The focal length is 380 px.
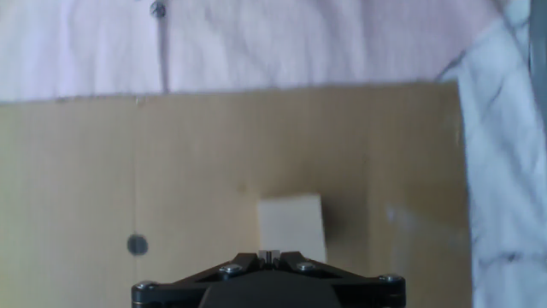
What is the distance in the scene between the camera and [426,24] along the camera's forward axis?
0.436 m

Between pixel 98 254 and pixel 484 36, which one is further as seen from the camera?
pixel 484 36

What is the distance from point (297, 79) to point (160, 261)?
243mm

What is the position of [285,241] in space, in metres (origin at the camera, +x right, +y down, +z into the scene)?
(0.008, 0.083, 0.351)

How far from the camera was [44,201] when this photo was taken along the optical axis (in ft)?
1.342

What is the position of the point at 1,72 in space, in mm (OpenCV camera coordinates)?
(-300, -85, 421)

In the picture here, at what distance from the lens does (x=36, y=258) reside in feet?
1.325

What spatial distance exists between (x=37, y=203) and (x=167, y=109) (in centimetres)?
16.7

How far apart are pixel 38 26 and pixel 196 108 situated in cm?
19.7

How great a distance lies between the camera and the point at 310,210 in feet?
1.157

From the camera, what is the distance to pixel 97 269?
1.328ft

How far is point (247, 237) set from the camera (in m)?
0.410

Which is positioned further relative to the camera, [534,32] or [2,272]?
[534,32]

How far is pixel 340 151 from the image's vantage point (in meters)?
0.418

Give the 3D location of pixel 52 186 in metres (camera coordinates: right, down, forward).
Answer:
(-0.237, 0.038, 0.411)

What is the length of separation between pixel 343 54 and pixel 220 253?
0.837ft

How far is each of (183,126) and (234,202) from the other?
99 millimetres

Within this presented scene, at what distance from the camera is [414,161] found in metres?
0.419

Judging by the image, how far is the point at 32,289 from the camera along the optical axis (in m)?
0.401

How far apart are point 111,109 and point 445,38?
0.377 meters
